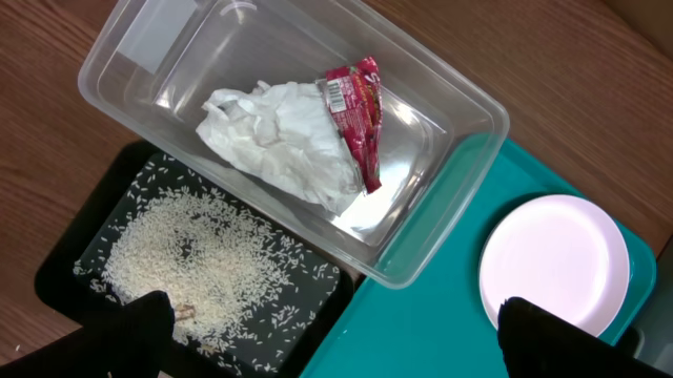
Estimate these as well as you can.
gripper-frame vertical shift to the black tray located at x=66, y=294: down by 18.3 centimeters
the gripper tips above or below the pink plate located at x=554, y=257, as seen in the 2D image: below
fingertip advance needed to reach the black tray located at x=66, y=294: 19.9 centimeters
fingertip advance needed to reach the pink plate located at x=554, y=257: 26.2 centimeters
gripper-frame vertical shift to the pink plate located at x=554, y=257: down by 18.1 centimeters
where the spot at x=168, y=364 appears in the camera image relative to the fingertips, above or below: below
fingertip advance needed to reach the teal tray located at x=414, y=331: 21.6 centimeters
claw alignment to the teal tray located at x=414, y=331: right by 9.0 centimeters, then down by 25.3 centimeters
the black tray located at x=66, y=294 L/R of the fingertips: left
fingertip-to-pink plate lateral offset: right by 26.1 centimeters
